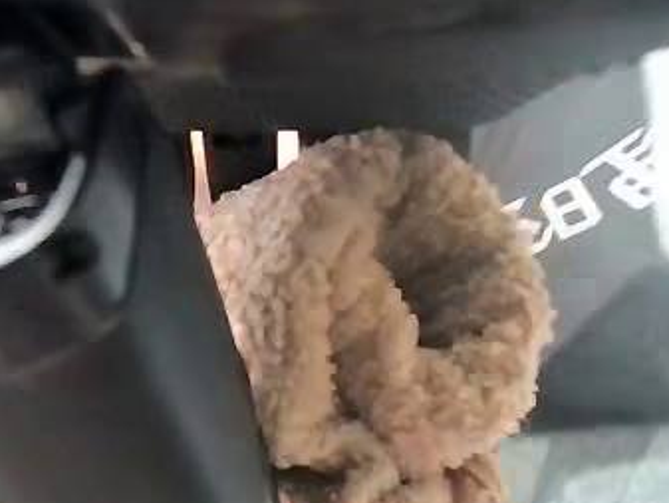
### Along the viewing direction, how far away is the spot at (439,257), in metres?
0.097

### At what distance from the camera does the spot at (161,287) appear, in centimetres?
6.6

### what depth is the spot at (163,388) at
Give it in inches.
2.6

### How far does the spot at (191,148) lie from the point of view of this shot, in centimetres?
9.2

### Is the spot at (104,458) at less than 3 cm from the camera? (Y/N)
N.

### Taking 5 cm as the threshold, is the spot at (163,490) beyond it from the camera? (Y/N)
Y.

